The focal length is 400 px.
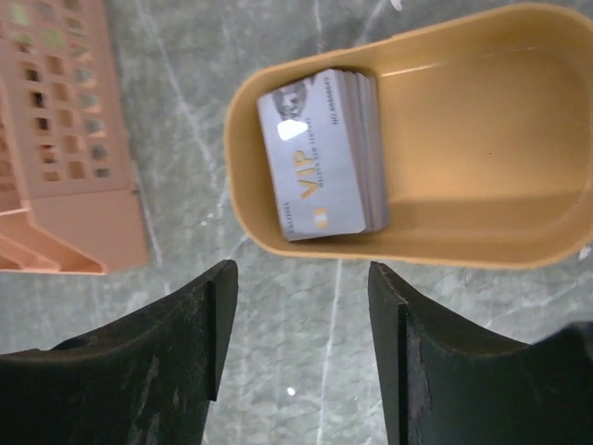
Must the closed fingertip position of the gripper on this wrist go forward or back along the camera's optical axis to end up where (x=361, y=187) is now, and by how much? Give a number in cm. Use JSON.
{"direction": "forward", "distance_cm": 6.0}

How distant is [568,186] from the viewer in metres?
0.176

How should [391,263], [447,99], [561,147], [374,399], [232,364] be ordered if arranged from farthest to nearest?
[232,364]
[374,399]
[391,263]
[447,99]
[561,147]

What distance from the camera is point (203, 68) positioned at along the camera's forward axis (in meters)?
0.299

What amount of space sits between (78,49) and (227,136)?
207mm

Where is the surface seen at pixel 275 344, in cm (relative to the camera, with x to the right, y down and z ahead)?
(-1.5, 9.1, 30.2)

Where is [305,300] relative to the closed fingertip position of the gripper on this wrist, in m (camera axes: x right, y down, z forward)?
(0.004, 0.036, 0.130)

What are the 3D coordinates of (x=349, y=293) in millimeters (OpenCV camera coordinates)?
(34, 45, 257)

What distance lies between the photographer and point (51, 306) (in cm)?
51.2

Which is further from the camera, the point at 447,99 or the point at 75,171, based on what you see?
the point at 75,171

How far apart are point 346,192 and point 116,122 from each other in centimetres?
24.7

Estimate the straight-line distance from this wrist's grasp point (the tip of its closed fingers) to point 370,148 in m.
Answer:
0.096

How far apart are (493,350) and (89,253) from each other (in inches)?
13.10

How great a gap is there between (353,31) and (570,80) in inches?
4.53

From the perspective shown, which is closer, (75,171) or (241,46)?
(241,46)

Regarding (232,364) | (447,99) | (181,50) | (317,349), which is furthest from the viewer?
(232,364)

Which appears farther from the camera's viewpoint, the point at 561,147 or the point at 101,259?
the point at 101,259

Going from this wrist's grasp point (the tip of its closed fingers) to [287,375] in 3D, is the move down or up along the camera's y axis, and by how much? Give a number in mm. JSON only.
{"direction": "down", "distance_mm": 95}

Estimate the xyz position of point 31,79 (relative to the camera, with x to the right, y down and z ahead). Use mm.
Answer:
(-204, -110, 317)

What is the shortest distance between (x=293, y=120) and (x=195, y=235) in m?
0.153

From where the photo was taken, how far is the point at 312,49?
0.801ft

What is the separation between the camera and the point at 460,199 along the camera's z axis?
0.206 m

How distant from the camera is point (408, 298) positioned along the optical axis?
0.100 metres

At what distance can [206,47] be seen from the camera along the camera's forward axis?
29.4 cm

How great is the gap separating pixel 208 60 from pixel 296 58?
78 millimetres

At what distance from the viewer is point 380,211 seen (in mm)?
223

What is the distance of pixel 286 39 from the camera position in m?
0.253
